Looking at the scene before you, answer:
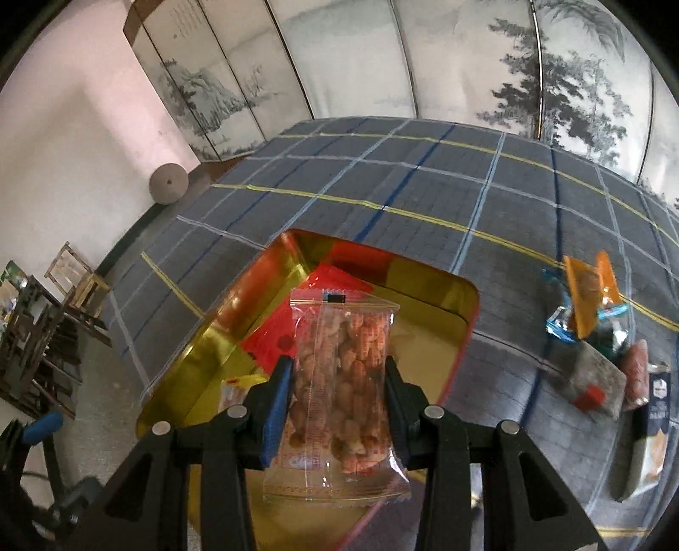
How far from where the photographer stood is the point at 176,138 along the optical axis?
218.6 centimetres

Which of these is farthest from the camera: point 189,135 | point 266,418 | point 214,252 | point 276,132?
point 189,135

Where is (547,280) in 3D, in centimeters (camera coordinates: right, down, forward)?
(19.5, -1.2, 18.0)

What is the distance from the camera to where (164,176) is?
2.138 metres

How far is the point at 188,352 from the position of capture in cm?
18.4

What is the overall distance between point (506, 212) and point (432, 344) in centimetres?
18.7

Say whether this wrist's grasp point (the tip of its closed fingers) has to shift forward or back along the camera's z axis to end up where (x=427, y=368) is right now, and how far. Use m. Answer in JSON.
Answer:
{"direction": "forward", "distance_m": 0.045}

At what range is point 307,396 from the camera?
10.0 cm

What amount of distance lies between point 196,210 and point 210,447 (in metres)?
0.503

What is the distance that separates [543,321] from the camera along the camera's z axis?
162mm

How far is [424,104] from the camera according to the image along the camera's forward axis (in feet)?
2.546

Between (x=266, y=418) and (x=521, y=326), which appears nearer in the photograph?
(x=266, y=418)

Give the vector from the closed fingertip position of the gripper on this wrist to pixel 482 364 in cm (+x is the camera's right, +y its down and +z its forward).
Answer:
(10.6, 1.6, 3.3)

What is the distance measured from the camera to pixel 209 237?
1.194 feet

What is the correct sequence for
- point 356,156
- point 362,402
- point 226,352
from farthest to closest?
point 356,156, point 226,352, point 362,402

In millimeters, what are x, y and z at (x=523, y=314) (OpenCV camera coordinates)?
(155, 17, 172)

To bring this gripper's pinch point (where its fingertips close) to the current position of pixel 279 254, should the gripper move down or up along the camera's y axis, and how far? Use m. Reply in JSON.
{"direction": "up", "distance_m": 0.072}

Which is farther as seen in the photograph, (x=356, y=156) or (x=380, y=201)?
(x=356, y=156)

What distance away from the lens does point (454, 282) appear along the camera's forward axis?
15.7 cm

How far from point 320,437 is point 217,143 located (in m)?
2.036

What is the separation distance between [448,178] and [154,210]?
309.8 centimetres

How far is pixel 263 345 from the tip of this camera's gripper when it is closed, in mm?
97

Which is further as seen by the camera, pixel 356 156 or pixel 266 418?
pixel 356 156

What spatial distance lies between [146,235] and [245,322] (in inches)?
109.78

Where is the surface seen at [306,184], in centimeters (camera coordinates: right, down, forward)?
(-4.3, -16.6, 37.3)

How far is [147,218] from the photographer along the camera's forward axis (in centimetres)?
230.6
